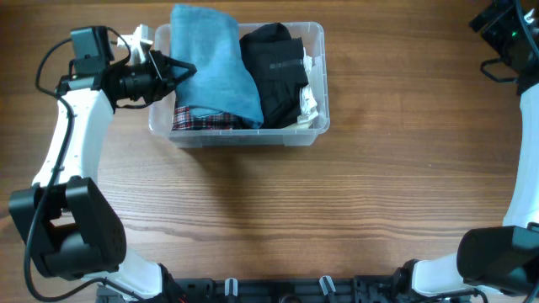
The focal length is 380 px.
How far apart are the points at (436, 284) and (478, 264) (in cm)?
16.6
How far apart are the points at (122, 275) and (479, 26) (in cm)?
67.9
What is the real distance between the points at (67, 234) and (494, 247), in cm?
49.2
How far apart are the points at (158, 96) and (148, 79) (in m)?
0.05
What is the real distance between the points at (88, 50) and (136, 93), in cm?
10.9
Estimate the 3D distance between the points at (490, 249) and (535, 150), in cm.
12.5
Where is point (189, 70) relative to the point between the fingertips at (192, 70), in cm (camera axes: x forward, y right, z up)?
-1.5, -0.4, -0.3
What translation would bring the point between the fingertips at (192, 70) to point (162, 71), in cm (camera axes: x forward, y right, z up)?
-6.9, -4.1, -1.8
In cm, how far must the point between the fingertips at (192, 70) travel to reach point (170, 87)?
8.4
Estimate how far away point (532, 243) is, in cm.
39.5
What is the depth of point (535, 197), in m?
0.41
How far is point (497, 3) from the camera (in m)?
0.61
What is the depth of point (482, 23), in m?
0.63
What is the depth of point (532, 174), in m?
0.43
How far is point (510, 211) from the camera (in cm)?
44.5
